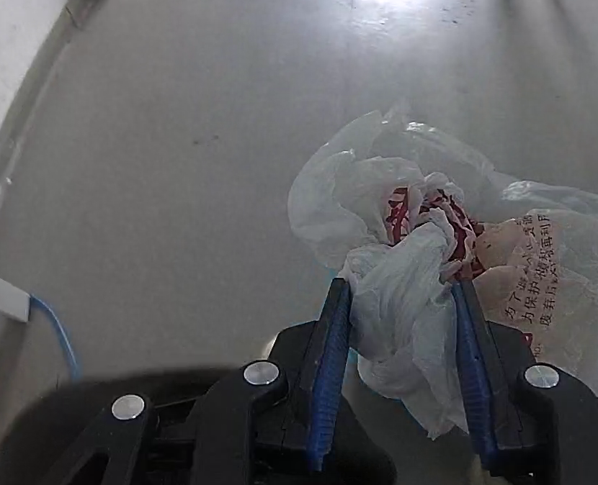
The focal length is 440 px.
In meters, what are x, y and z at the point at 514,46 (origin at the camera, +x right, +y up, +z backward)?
(0.472, 0.441, -0.835)

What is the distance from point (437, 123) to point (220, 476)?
0.792 metres

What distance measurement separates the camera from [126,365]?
63.2 cm

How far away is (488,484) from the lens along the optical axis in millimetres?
498

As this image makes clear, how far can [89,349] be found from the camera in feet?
2.107

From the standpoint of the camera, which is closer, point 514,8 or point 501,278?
point 501,278

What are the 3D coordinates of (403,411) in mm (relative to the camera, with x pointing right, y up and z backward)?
(137, -246, -588)

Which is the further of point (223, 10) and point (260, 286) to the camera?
point (223, 10)

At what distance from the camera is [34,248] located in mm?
708

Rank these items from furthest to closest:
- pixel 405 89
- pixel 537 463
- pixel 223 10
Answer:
1. pixel 223 10
2. pixel 405 89
3. pixel 537 463

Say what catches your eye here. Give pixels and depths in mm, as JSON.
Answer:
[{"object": "crumpled white bag", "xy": [582, 287], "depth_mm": 107}]

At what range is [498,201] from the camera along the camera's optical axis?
13.7 centimetres

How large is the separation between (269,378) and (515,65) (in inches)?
37.54

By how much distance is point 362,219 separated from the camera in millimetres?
133

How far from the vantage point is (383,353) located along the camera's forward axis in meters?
0.116

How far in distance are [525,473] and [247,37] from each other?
94.3cm

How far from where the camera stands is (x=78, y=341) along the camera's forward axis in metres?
0.647

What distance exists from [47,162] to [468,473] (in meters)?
0.906
